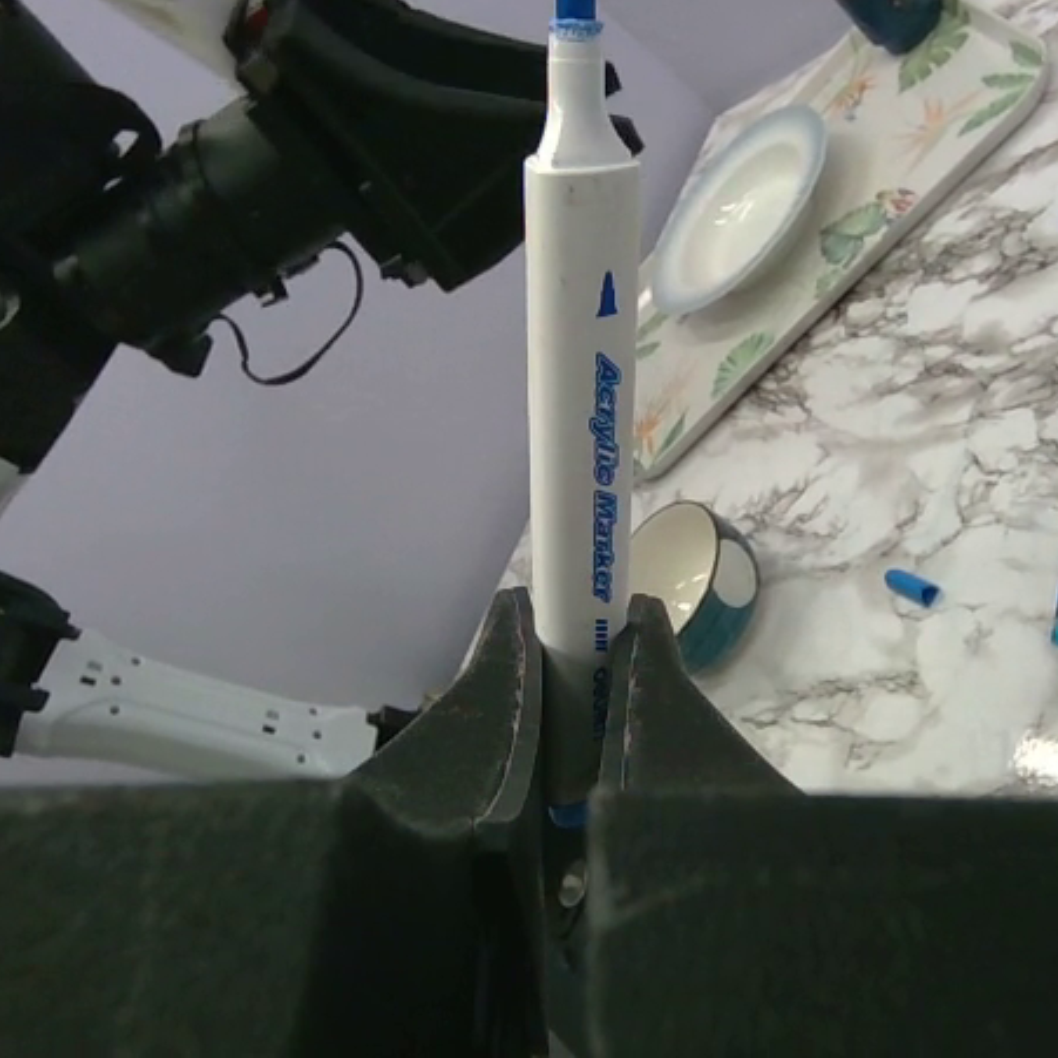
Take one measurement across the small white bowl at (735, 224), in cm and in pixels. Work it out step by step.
Physical size ≈ 20.3 cm
Edge pixels: (660, 310), (822, 119)
Size in the image = √((822 - 660)² + (310 - 119)²) = 250 px
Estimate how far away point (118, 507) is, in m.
0.781
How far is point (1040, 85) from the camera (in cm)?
60.8
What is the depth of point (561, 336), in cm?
9.7
